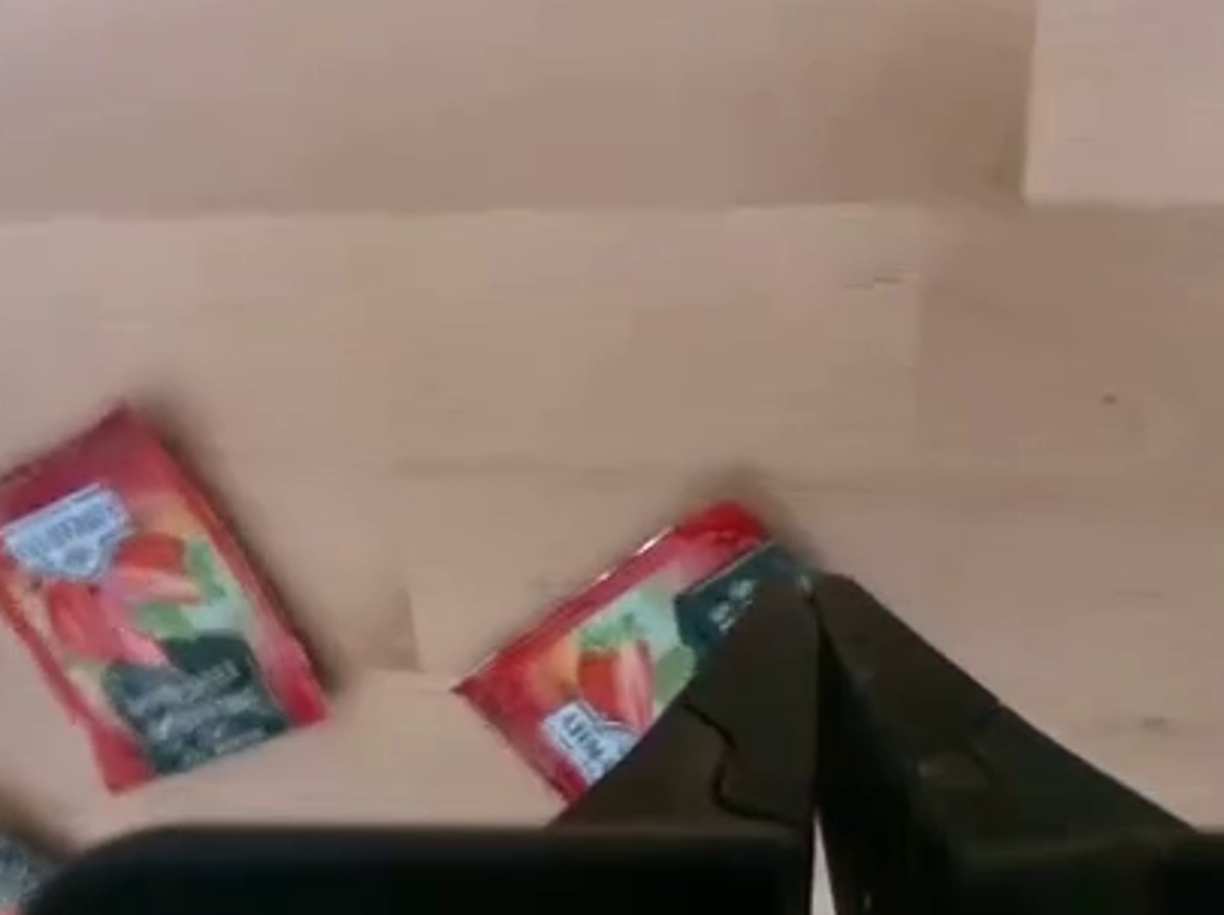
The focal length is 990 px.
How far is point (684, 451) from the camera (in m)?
0.179
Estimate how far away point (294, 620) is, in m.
0.205
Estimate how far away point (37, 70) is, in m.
0.174
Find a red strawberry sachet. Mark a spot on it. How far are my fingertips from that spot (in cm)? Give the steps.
Where the fingertips would meet: at (821, 609), depth ~ 10.9 cm
Red strawberry sachet: at (95, 539), depth ~ 20.1 cm
Ahead = object depth - fingertip depth = 20.1 - 10.9 = 9.2 cm
Right of the fingertips ~ -14.0 cm
Down from the fingertips ~ 0.2 cm
Distance = sqrt(ahead**2 + right**2 + down**2) = sqrt(9.2**2 + (-14.0)**2 + 0.2**2) = 16.8 cm
